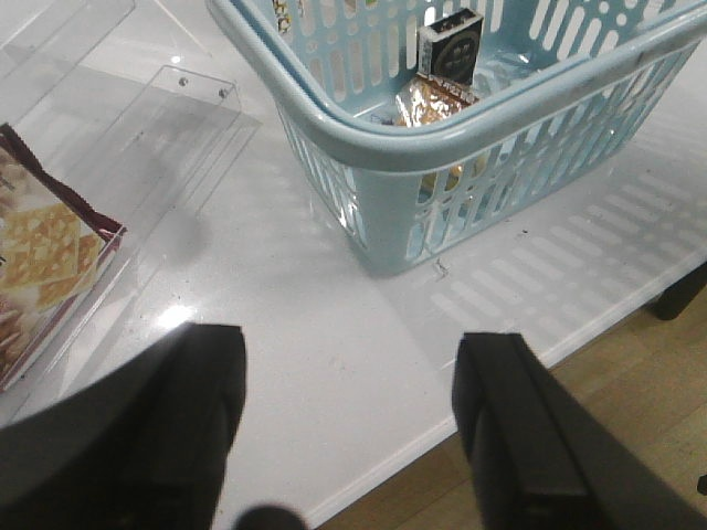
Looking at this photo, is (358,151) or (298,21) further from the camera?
(298,21)

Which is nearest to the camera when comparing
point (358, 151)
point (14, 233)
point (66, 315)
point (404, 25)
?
point (358, 151)

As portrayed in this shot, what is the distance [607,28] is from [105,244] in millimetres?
435

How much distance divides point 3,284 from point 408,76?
0.366 m

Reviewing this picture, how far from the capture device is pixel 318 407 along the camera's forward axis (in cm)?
36.9

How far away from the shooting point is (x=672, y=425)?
1150 mm

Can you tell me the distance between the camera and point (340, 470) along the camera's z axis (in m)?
0.346

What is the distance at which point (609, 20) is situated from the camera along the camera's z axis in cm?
44.0

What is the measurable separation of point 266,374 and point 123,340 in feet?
0.367

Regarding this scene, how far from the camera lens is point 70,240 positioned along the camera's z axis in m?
0.391

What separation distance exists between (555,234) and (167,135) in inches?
14.06

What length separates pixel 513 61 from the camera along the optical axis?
0.537 meters

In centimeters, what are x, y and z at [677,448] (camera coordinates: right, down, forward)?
(66.7, 43.1, 112.6)

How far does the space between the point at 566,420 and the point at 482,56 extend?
0.507 meters

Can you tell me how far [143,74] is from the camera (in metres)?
0.559

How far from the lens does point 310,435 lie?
1.178 feet

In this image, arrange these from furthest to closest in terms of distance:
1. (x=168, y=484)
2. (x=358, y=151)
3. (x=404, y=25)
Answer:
(x=404, y=25), (x=358, y=151), (x=168, y=484)

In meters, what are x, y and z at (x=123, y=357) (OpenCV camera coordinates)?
(-0.167, 0.085, 0.394)

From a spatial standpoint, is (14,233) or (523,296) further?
(523,296)

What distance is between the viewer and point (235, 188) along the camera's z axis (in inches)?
18.67

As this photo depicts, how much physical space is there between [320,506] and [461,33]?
1.220 feet

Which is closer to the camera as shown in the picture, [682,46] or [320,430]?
[682,46]

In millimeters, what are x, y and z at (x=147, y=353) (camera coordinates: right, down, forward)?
(-37, 20, 97)
